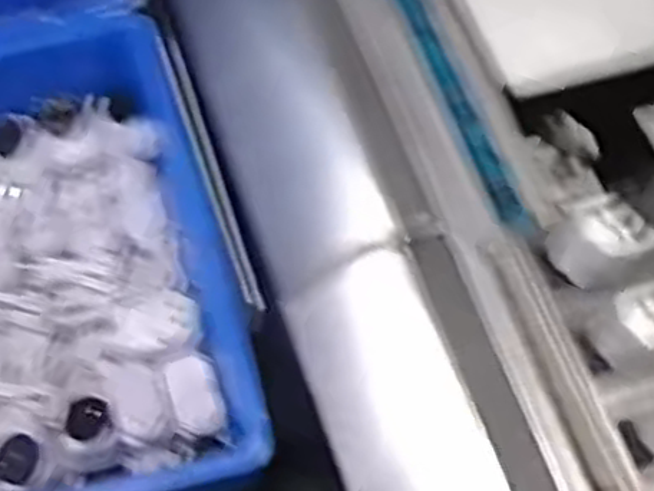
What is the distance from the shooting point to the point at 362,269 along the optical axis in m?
0.731

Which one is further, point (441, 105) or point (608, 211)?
point (441, 105)

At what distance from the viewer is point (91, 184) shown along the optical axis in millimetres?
828

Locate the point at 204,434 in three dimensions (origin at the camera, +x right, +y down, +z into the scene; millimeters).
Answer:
(-95, 146, 740)

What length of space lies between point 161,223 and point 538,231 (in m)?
0.335

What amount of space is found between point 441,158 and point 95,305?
31.4 centimetres

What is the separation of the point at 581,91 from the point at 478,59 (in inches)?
3.78

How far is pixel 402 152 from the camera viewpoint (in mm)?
713

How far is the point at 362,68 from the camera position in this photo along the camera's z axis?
2.446ft

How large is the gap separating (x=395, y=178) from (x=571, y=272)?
0.142m

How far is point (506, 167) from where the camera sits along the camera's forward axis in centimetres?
74.3

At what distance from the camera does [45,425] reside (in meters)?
0.723

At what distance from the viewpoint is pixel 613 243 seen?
613mm

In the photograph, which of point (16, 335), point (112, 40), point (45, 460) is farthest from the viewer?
point (112, 40)

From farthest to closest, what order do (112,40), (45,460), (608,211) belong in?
(112,40) → (45,460) → (608,211)

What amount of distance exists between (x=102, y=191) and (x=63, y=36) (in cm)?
14.5

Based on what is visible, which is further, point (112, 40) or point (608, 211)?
point (112, 40)

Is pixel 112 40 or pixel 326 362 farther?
pixel 112 40

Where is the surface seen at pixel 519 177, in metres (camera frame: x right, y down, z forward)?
(0.140, -0.050, 0.742)

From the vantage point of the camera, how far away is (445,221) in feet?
2.246

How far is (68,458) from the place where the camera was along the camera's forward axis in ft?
2.340

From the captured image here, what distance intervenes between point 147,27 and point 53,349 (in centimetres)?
30.7

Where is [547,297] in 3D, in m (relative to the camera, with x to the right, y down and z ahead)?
(0.140, 0.034, 0.649)
